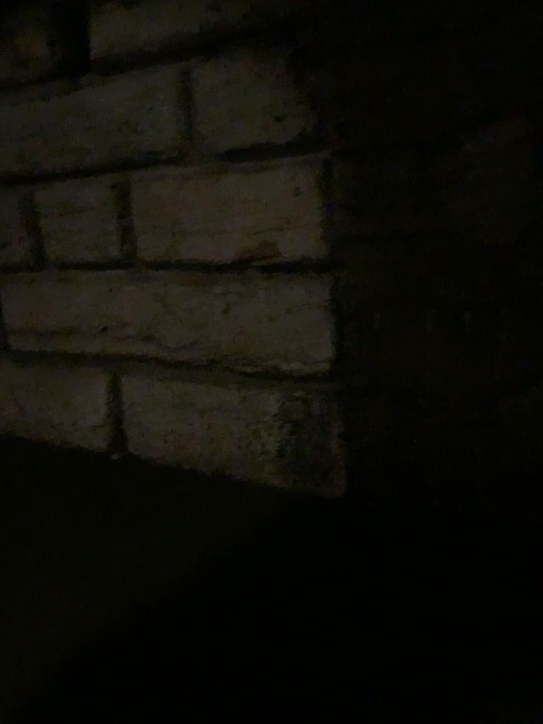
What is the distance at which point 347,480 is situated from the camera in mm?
2590

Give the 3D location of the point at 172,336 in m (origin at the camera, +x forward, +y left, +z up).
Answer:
(2.84, 0.46, 0.08)

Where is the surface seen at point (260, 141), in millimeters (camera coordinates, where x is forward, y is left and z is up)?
(2381, 40, 841)

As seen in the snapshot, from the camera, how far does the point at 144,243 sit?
2.77 meters

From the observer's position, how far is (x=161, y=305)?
2.82 metres

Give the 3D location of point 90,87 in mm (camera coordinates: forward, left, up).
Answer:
(2754, 823, 1219)

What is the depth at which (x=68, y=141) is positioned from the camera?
285 cm

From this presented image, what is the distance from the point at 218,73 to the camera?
238 cm

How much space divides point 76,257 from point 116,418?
843 millimetres

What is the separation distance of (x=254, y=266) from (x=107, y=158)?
91cm

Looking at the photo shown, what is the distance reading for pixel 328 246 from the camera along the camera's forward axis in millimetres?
2318

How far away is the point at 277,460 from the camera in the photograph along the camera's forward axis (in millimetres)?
2680

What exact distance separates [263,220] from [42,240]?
1.33 meters

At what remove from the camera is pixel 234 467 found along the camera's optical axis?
9.15 ft

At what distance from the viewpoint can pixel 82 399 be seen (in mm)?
3219
